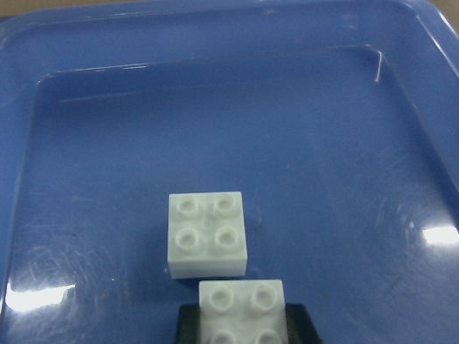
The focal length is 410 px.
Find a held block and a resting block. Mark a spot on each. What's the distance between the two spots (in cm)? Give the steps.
Held block: at (245, 330), depth ≈ 14.3 cm
Resting block: at (206, 232), depth ≈ 16.9 cm
Offset across the image ≈ 3.4 cm
Depth offset = 16.9 - 14.3 = 2.6 cm
Distance = √(offset across the image² + depth offset²) = √(3.4² + 2.6²) = 4.3 cm
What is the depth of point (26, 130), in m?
0.227
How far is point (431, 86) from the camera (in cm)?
22.1
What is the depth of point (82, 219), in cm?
19.6
